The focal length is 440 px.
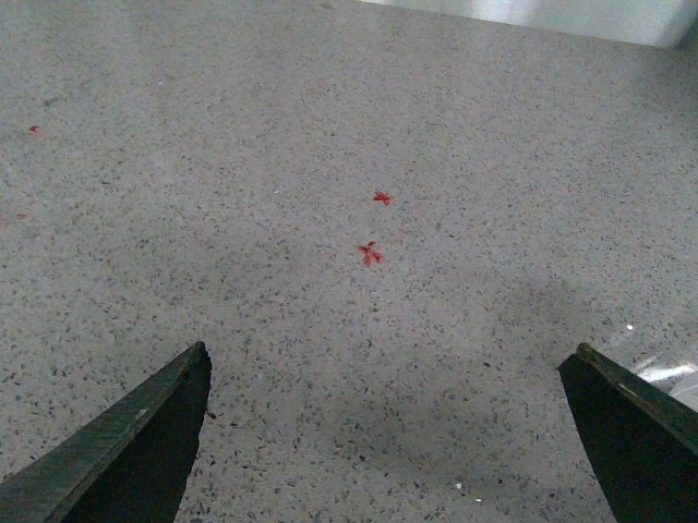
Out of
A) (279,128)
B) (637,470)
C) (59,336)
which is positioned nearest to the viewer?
(637,470)

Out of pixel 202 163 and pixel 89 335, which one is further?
pixel 202 163

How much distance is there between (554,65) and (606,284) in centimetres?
26.9

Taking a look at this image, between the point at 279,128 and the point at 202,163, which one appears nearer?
the point at 202,163

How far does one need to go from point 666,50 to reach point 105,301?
1.856 feet

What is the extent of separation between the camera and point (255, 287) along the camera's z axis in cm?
22.8

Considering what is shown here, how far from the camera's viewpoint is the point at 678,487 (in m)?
0.071

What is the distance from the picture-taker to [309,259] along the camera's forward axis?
0.794 feet

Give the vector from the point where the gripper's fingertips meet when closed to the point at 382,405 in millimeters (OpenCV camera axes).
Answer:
(6, 40, 91)

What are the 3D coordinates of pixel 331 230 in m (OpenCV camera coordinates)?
(-0.010, -0.022, 0.257)

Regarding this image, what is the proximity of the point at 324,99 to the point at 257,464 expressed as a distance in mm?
276

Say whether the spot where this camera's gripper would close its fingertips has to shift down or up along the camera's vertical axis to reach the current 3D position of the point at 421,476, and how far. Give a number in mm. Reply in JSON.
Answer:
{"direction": "down", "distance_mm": 63}

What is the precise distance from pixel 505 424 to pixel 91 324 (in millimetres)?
198

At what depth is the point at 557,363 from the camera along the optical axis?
0.695 feet

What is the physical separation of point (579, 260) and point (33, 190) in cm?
33.0

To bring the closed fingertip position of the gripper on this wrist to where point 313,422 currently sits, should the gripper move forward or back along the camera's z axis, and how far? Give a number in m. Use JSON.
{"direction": "forward", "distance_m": 0.085}

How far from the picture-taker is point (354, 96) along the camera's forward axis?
0.353 meters

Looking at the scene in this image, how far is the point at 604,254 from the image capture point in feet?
0.853

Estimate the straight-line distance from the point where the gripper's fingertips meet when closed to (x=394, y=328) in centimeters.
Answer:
11.8

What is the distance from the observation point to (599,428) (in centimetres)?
8.8

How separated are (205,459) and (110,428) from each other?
0.117m

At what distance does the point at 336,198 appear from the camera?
0.275 meters

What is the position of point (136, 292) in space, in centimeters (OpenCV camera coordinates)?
(-10.7, 1.2, 22.1)

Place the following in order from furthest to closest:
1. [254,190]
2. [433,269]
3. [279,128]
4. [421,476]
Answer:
1. [279,128]
2. [254,190]
3. [433,269]
4. [421,476]

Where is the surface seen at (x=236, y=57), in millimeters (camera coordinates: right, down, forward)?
(-99, -186, 381)

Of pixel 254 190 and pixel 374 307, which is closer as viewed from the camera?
pixel 374 307

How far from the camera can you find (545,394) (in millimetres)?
201
